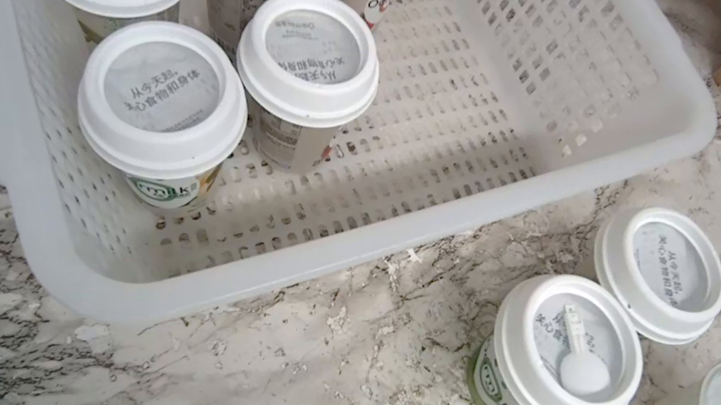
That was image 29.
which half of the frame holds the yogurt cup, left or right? left
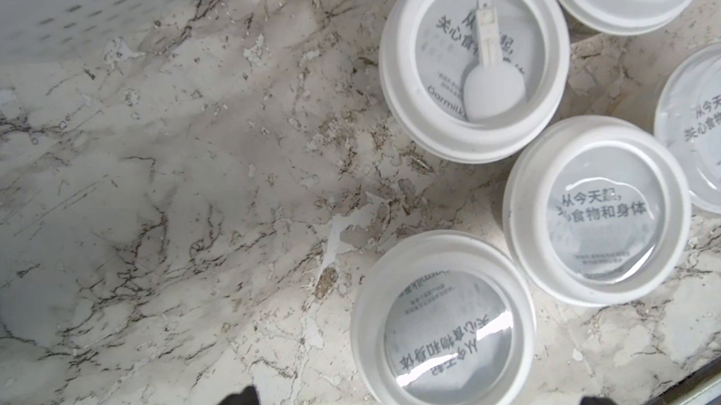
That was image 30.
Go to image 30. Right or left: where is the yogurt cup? right
